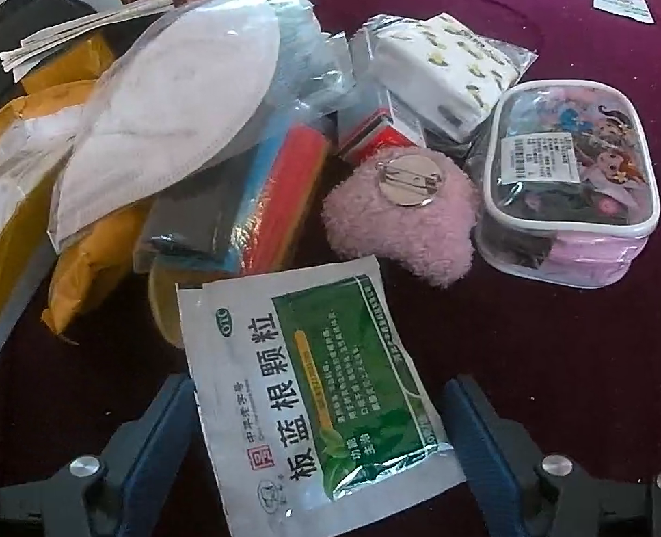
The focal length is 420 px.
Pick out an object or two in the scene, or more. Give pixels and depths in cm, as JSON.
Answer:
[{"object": "cartoon zip pouch", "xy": [574, 178], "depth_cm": 12.9}, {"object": "pink plush", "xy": [411, 225], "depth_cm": 14.0}, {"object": "green-and-white medicine sachet", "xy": [316, 410], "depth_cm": 11.3}, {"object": "dark bag", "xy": [0, 34], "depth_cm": 86.3}, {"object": "patterned tissue pack", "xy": [445, 75], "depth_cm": 15.5}, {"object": "bagged white mask", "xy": [178, 116], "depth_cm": 14.3}]

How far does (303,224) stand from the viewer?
0.164 m

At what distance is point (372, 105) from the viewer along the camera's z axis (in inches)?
6.52

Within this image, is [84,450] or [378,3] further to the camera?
[378,3]

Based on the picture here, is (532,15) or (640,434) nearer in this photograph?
(640,434)

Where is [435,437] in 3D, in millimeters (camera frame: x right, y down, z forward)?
(30, 47, 109)

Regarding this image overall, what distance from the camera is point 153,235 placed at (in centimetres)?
13.0

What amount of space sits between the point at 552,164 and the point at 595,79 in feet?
0.489

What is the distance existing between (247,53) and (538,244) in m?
0.127

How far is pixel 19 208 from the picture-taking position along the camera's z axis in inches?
6.16

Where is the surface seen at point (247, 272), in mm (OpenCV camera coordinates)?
(-28, 1, 139)

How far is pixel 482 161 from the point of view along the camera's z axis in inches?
5.99

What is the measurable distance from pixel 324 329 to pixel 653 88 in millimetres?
274

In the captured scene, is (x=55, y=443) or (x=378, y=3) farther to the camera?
(x=378, y=3)

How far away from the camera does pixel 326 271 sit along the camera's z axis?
0.139m

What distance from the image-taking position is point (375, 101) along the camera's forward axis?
16.5 centimetres

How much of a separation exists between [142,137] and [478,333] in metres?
0.141

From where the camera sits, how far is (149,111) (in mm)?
151
